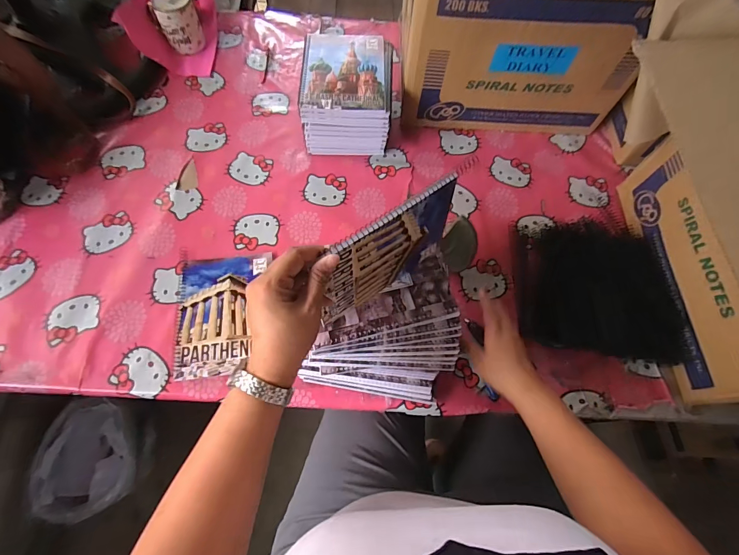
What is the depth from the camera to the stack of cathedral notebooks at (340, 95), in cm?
70.8
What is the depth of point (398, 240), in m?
0.430
